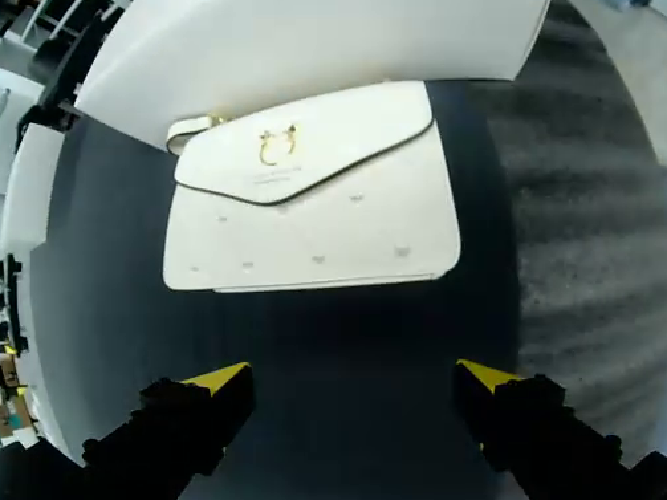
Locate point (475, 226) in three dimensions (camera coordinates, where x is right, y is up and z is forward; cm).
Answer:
(10.3, 1.8, 18.6)

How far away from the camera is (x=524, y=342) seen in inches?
6.50

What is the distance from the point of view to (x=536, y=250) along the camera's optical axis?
17.0 centimetres

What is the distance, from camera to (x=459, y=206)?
191 mm

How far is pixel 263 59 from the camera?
178 mm

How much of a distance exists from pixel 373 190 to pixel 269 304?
0.429ft

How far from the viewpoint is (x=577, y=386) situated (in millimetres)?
144

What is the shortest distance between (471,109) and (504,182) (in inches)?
2.71

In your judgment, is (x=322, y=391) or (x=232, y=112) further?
(x=232, y=112)

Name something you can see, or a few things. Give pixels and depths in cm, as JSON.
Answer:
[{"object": "white bag", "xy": [312, 218], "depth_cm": 15.7}, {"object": "small gold clasp", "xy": [276, 142], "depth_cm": 16.9}]

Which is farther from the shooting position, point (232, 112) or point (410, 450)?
point (232, 112)

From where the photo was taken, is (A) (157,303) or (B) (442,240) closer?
(B) (442,240)

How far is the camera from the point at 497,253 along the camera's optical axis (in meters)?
0.179

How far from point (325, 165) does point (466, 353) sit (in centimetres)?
16.0

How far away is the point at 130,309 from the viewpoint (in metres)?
0.283

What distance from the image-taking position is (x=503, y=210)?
18.0cm

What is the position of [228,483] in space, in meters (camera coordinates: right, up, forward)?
(-0.128, -0.266, 0.224)

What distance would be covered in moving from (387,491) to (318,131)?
0.958ft
